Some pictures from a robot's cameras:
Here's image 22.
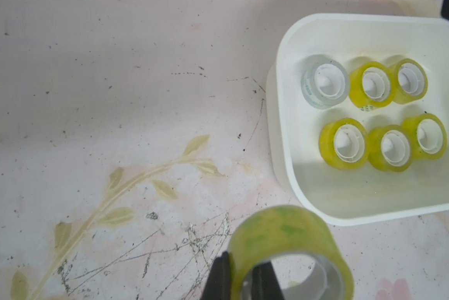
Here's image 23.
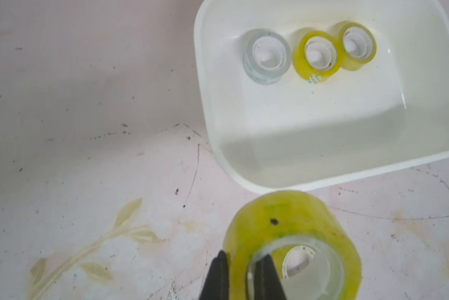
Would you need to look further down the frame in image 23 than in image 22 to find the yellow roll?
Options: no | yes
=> no
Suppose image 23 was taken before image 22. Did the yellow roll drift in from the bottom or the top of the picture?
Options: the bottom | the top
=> the top
